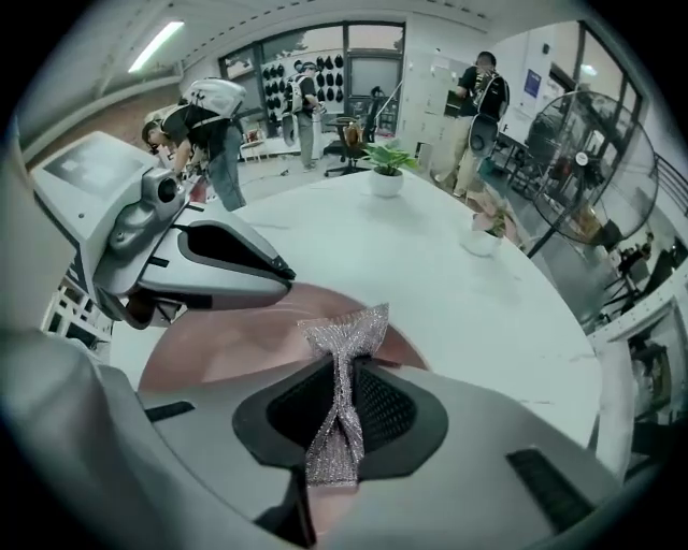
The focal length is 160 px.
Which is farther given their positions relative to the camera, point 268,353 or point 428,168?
point 428,168

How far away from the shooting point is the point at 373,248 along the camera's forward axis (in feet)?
0.672

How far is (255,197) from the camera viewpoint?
5.720ft

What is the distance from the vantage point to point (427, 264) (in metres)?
0.191

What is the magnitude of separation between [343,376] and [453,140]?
3185 mm

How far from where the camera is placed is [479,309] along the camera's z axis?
0.509 feet

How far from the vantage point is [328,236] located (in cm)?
21.7

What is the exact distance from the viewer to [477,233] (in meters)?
0.173

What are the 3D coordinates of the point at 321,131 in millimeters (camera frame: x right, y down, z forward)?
(-415, -2509, 2236)

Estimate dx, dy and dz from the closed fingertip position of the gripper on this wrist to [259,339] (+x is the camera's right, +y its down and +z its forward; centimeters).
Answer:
(-7.1, 0.5, 2.4)

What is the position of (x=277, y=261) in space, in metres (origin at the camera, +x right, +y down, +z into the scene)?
(-0.057, -0.012, 0.129)

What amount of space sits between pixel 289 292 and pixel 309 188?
25.9 centimetres

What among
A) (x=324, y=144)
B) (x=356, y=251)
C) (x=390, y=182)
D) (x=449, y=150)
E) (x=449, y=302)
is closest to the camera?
(x=449, y=302)

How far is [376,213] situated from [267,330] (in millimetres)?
226

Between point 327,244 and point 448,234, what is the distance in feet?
0.618

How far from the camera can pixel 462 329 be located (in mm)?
144

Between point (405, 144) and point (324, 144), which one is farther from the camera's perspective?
point (324, 144)

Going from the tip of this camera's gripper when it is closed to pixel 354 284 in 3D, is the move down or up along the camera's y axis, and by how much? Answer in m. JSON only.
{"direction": "up", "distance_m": 0.044}

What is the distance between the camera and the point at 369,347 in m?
0.106

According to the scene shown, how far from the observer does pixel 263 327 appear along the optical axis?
0.134m

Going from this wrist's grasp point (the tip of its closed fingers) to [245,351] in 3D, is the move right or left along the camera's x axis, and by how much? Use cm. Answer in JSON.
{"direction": "left", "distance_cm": 8.4}

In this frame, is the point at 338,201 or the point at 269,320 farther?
the point at 338,201

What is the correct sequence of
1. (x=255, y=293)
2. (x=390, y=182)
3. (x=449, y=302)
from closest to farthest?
(x=255, y=293)
(x=449, y=302)
(x=390, y=182)

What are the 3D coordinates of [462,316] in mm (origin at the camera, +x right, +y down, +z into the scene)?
(128, 45, 152)

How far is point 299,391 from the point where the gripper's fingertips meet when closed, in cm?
4.2

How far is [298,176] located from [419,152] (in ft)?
6.333

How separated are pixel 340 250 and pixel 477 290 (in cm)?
18.3
